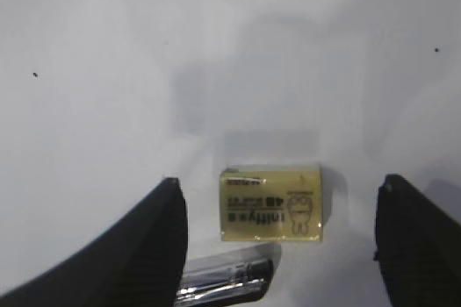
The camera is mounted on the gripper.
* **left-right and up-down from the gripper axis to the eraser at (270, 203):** left 2 mm, down 11 mm
